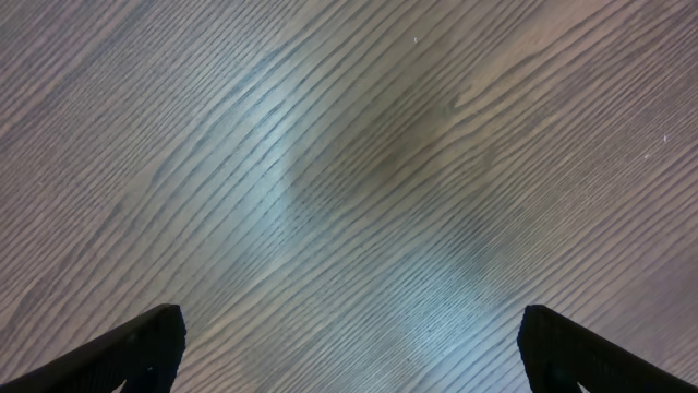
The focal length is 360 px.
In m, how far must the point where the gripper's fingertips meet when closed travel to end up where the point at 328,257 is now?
0.20

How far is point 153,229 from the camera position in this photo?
11.02 inches

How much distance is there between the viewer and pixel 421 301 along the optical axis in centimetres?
30.5

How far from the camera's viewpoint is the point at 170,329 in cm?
8.9

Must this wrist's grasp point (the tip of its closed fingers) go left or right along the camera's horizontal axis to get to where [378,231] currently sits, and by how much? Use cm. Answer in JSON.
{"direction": "right", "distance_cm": 2.7}

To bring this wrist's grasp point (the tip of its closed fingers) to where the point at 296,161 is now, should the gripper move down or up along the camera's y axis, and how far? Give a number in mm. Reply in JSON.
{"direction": "up", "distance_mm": 61}

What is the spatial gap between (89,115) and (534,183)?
35.0 centimetres

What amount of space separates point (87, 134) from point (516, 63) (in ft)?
1.08

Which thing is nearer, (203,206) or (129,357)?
(129,357)

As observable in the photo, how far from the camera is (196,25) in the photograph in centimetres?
25.2

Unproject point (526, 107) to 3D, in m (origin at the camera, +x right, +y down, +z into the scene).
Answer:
(0.142, -0.069, 0.276)

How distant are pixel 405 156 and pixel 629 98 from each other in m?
0.18

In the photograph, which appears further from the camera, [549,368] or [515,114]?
[515,114]

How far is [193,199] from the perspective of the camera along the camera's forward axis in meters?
0.28

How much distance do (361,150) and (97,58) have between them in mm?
203

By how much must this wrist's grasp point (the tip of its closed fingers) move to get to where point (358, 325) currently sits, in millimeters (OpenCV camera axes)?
(11, 78, 211)

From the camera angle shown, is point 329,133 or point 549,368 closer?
point 549,368

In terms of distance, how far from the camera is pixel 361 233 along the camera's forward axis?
28.9cm

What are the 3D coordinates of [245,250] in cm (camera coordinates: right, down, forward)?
(-8.1, 4.5, 28.7)

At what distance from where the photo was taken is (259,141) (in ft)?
0.89

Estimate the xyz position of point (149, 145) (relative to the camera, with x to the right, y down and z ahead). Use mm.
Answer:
(-149, -37, 267)

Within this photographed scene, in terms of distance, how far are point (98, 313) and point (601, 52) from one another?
45.4 cm

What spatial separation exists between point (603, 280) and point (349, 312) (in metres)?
0.23

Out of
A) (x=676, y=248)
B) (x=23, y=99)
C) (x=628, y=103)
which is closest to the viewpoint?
(x=23, y=99)

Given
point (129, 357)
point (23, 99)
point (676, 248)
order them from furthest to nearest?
point (676, 248), point (23, 99), point (129, 357)

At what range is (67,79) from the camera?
25.4 centimetres

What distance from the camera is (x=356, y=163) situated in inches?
10.94
